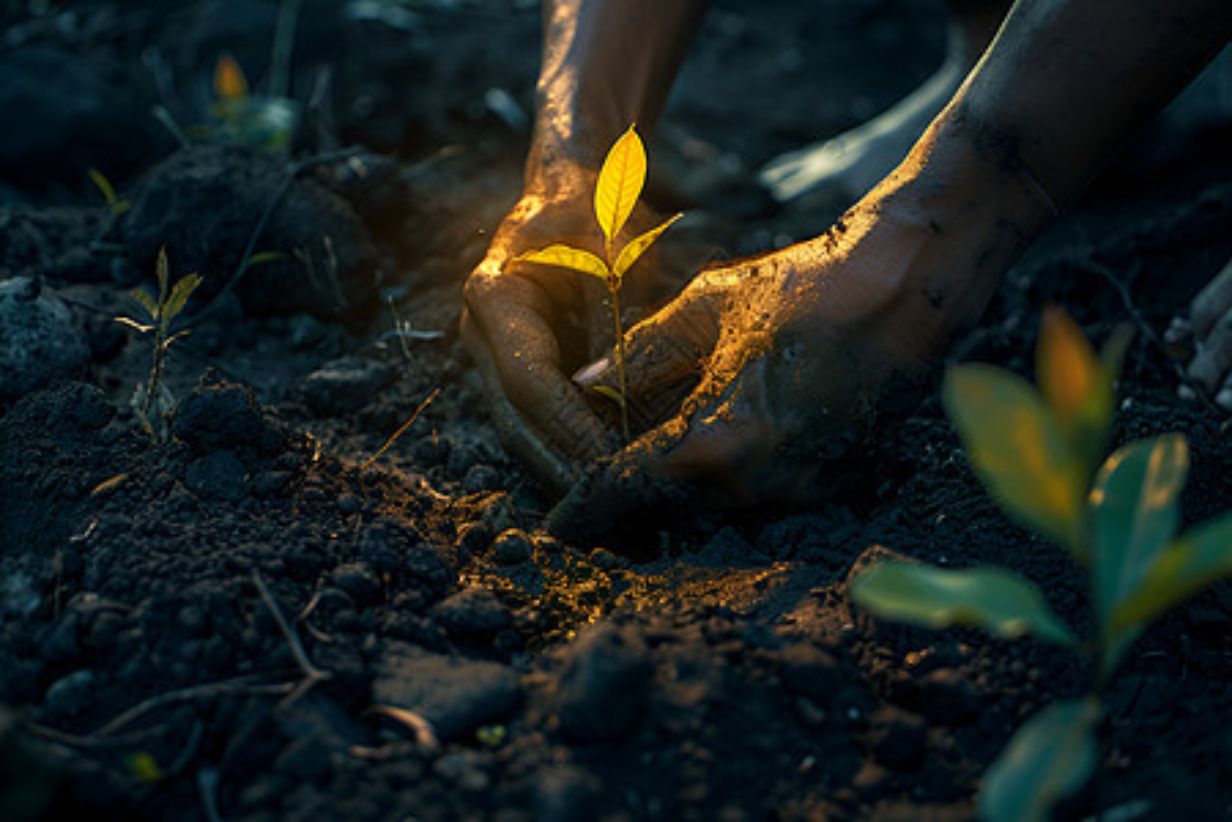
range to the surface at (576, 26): 24.9 inches
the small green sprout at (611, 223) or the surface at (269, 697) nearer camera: the surface at (269, 697)
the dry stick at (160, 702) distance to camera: 14.5 inches
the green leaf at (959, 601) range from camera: 12.3 inches
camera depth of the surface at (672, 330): 20.3 inches
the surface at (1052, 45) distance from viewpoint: 18.2 inches
